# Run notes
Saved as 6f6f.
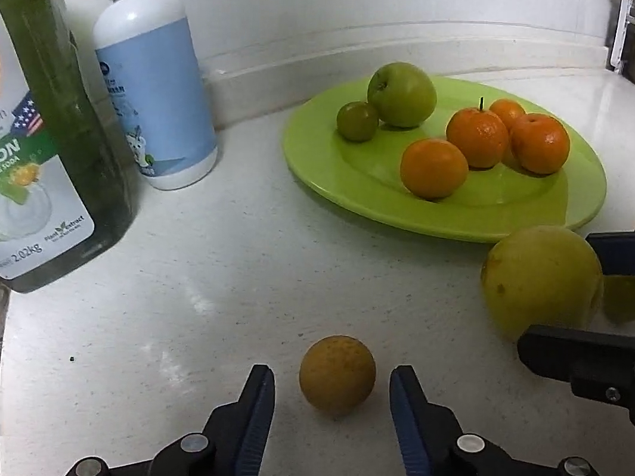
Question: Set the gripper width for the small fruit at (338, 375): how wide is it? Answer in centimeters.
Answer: 2.7 cm.

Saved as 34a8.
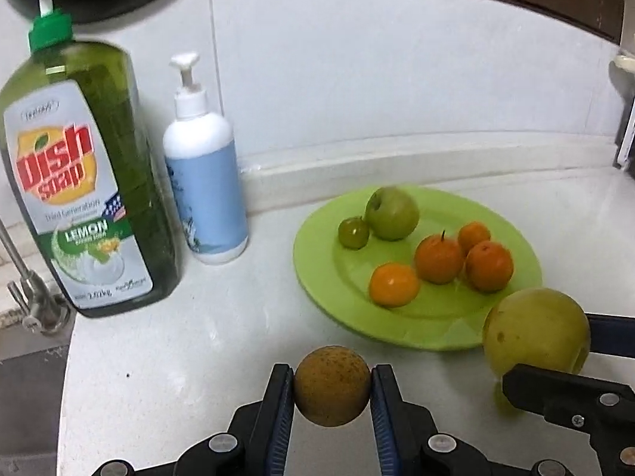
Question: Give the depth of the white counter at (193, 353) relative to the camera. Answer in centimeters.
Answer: 25.5 cm.

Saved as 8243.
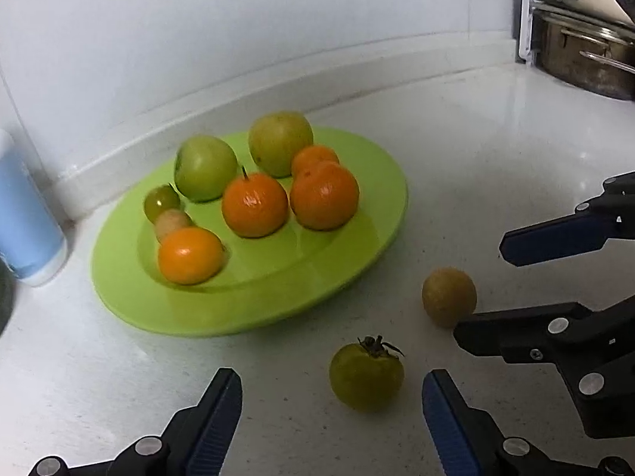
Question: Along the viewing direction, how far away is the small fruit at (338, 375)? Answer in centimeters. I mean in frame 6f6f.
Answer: 11.4 cm.

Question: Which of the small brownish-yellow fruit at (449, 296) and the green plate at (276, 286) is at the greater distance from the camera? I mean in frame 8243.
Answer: The green plate.

